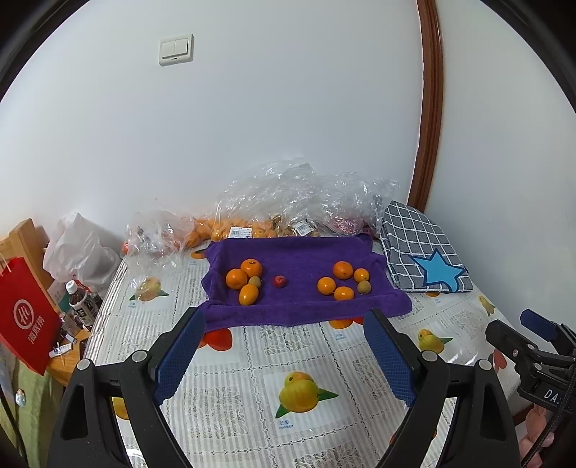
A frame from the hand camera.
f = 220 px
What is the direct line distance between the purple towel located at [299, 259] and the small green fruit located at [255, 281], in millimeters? I get 132 mm.
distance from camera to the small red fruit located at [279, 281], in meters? 0.413 m from the camera.
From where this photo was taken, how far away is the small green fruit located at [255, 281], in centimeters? 40.6 cm or so.
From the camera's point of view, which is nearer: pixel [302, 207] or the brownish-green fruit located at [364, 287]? It's the brownish-green fruit located at [364, 287].
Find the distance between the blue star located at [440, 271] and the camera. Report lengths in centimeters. Maybe 44.1 cm.
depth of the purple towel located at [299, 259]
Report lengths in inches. Roughly 19.6 in from the viewpoint.
